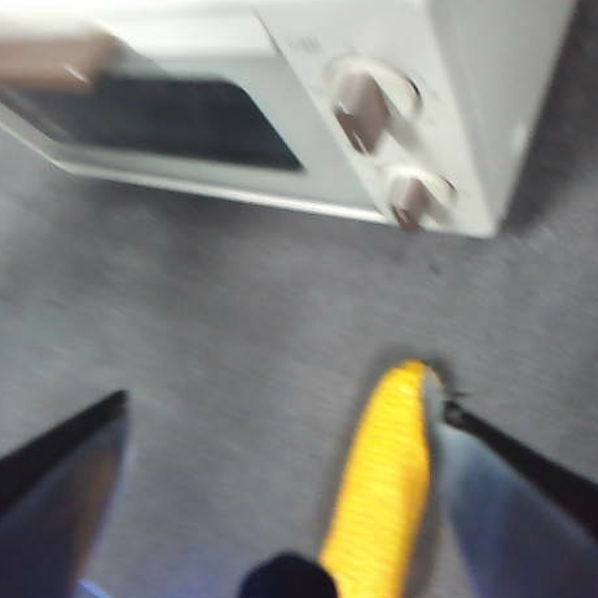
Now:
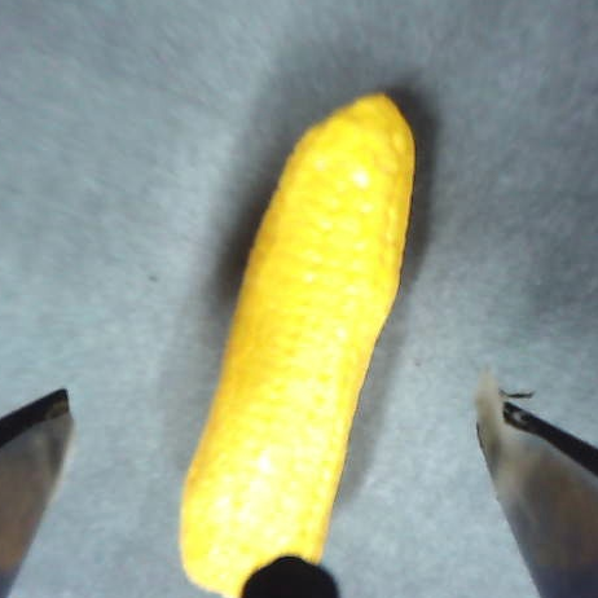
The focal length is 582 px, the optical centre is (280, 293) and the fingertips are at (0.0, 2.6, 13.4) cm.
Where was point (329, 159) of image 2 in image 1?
[392, 384]
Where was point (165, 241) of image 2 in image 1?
[321, 437]
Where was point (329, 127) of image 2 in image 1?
[393, 372]
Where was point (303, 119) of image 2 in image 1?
[387, 374]
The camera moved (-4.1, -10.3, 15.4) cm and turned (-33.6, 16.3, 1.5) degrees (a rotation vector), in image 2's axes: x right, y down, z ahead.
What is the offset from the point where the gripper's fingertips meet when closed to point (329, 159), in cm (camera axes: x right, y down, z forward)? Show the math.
In image 1: (392, 384)
Lens distortion: small
With the camera's turn undone = (392, 384) rotated by (33.6, -16.3, -1.5) degrees = (220, 23)
Disparity in y = 23 - 159 = -136 px
Pixels from centre = 23 - 293 = -270 px
Depth = (focal length · move down - pixels from centre · move ahead) / disparity = (582 · (-10.3) - (-270) · 15.4) / (-136) = (-5994.6 - (-4158)) / (-136) = -1836.6 / (-136) = 13.5 cm
Right of the camera = (x - centre x) · depth / focal length = (329 - 280) · 13.5 / 582 = 1.1 cm
Down from the camera = (y - centre y) · depth / focal length = (159 - 293) · 13.5 / 582 = -3.1 cm
Offset = (right, down, depth) - fingertips = (1.1, -3.1, 13.5) - (0.0, 2.6, 13.4) = (1.1, -5.7, 0.1) cm
If I closed now, would that point be between the fingertips? no
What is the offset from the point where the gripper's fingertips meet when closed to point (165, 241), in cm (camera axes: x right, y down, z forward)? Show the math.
In image 1: (321, 437)
Lens distortion: small
With the camera's turn undone = (321, 437) rotated by (33.6, -16.3, -1.5) degrees = (146, 83)
Disparity in y = 83 - 241 = -158 px
Pixels from centre = 83 - 293 = -210 px
Depth = (focal length · move down - pixels from centre · move ahead) / disparity = (582 · (-10.3) - (-210) · 15.4) / (-158) = (-5994.6 - (-3234)) / (-158) = -2760.6 / (-158) = 17.5 cm
Right of the camera = (x - centre x) · depth / focal length = (165 - 280) · 17.5 / 582 = -3.5 cm
Down from the camera = (y - centre y) · depth / focal length = (241 - 293) · 17.5 / 582 = -1.6 cm
Offset = (right, down, depth) - fingertips = (-3.5, -1.6, 17.5) - (0.0, 2.6, 13.4) = (-3.5, -4.2, 4.1) cm
If I closed now, would that point be between the fingertips? no
